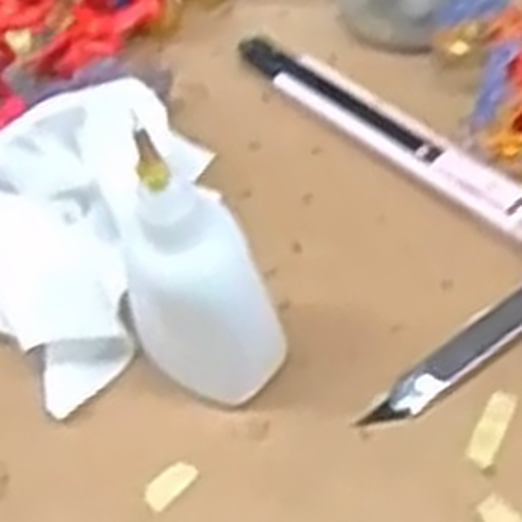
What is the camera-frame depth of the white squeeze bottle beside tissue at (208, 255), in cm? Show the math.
Opposite edges: (134, 130), (248, 402)
Real size parallel to the image plane ≈ 7.7 cm
Apparent size = sqrt((248 - 134)^2 + (402 - 130)^2) = 295 px
Focal length ≈ 1450 px
Distance from the camera = focal length * real size / apparent size = 1450 * 7.7 / 295 = 37.8 cm
